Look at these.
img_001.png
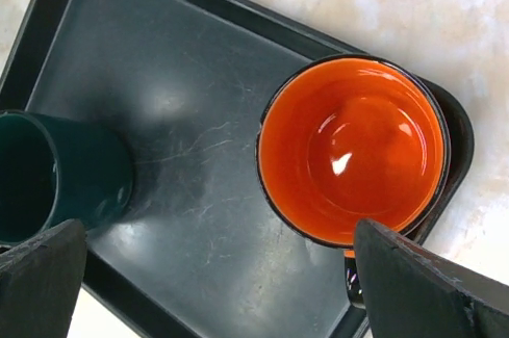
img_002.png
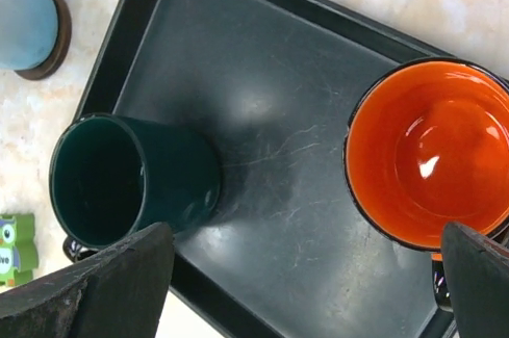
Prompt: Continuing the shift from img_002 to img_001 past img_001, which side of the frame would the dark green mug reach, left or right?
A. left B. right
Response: A. left

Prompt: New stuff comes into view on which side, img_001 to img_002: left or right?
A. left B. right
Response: A. left

